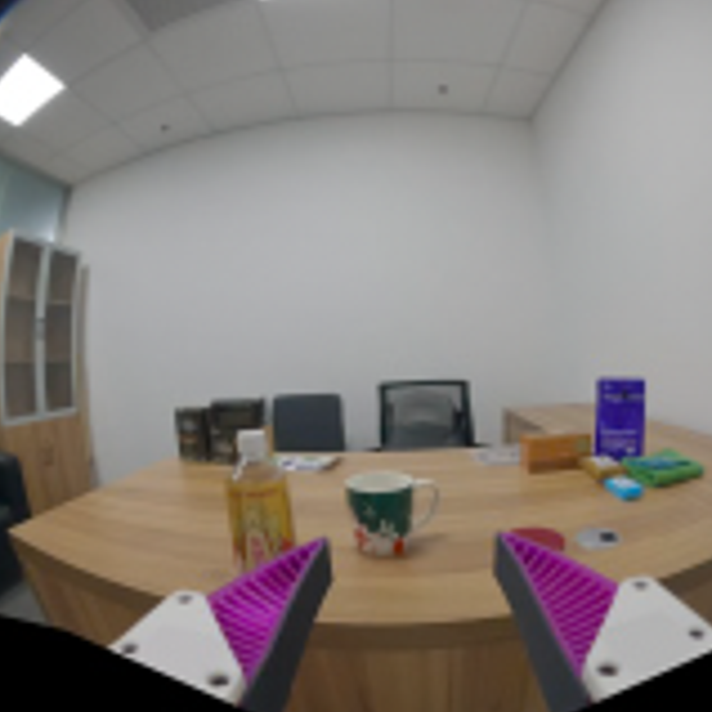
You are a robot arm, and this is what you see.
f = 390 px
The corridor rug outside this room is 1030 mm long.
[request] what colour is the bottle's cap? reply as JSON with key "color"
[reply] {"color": "white"}
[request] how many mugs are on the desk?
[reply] There is one mug on the desk.
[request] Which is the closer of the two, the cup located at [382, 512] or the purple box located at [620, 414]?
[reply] cup
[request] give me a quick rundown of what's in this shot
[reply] A gripper with two open fingers faces a wooden desk holding a drink bottle, a mug and assorted boxes and packs, with chairs and a plain wall behind.
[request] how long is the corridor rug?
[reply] 1030 mm
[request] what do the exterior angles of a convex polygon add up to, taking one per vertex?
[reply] They always add up to 360 degrees.
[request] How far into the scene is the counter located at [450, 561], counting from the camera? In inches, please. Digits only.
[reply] 16.5
